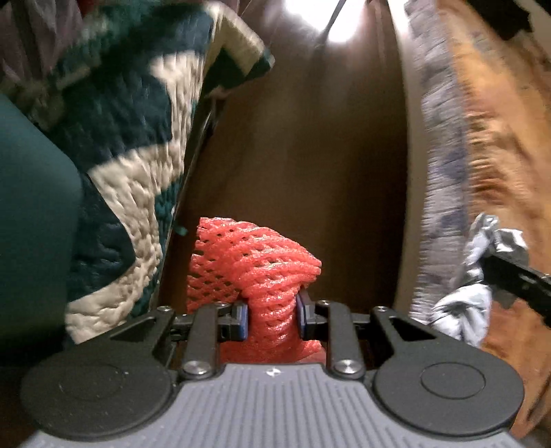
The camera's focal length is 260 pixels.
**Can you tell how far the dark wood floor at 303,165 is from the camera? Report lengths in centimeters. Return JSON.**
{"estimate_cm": 66.7}

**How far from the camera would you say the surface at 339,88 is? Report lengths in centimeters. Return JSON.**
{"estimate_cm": 73.3}

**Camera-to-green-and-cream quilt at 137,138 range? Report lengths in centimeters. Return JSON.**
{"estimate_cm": 22.9}

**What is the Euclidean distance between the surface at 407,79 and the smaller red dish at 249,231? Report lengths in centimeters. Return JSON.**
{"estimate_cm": null}

